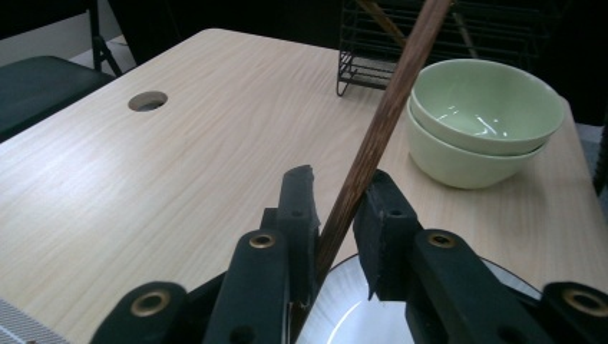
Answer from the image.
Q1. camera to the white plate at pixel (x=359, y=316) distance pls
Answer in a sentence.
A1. Seen from the camera, the white plate at pixel (x=359, y=316) lies at a depth of 202 mm.

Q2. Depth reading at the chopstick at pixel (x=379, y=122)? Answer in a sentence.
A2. Relative to the camera, the chopstick at pixel (x=379, y=122) sits at a depth of 85 mm.

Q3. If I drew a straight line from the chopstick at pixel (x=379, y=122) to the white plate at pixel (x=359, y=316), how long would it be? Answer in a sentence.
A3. Going straight from the chopstick at pixel (x=379, y=122) to the white plate at pixel (x=359, y=316) covers 160 mm.

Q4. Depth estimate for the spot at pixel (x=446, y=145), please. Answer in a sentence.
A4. Along the camera's viewing axis, the spot at pixel (x=446, y=145) is 251 mm out.

